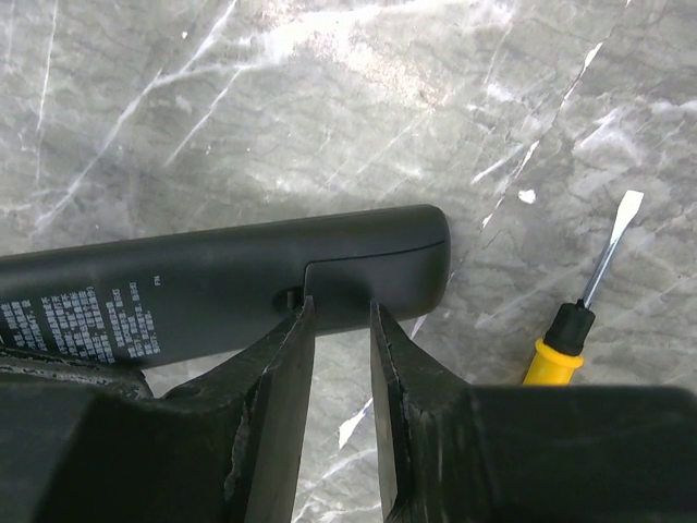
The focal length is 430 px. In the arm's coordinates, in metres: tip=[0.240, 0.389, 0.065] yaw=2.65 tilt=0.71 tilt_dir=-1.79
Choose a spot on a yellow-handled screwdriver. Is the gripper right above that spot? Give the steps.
Yellow-handled screwdriver: pixel (588, 311)
Spot straight below the gripper: (344, 308)
Error right in the picture ≈ 0.089 m
Error up in the picture ≈ -0.006 m
Picture right, in the arm's axes = (cos(yaw), sin(yaw)) = (cos(2.65), sin(2.65)) = (-0.882, 0.472)
Picture up, in the arm's axes = (-sin(yaw), cos(yaw)) = (-0.472, -0.882)
Move = error right × picture right + error up × picture up = 0.089 × (-0.882, 0.472) + (-0.006) × (-0.472, -0.882) = (-0.076, 0.047) m
New position = tip + move = (0.240, 0.389) + (-0.076, 0.047) = (0.164, 0.436) m
Length of the move = √((-0.076)² + 0.047²) = 0.089 m
Lined up (within 0.02 m)? 0.089 ≥ 0.02, so no
